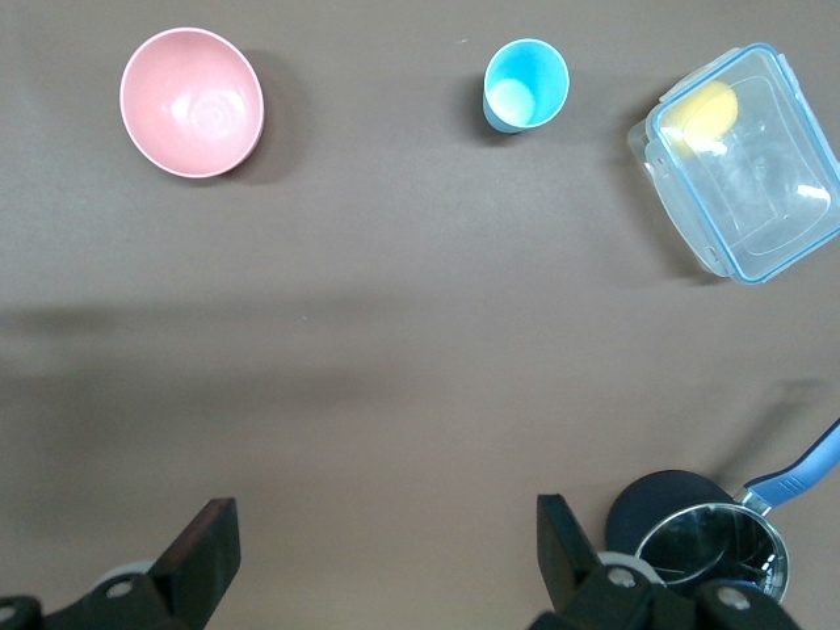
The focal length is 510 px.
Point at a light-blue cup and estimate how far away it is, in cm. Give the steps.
Location: (526, 78)
Edges: (526, 40), (526, 129)
Size in the image = 129 - 40 = 89 px
Real size ≈ 8.9 cm
Distance = focal length * real size / size in the image = 510 * 8.9 / 89 = 51.0 cm
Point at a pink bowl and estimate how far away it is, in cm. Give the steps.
Location: (190, 95)
Edges: (142, 152), (240, 54)
Size in the image = sqrt((240 - 142)^2 + (152 - 54)^2) = 139 px
Real size ≈ 13.3 cm
Distance = focal length * real size / size in the image = 510 * 13.3 / 139 = 48.8 cm
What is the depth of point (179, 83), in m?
0.501
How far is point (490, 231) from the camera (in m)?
0.549
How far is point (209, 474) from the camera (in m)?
0.591
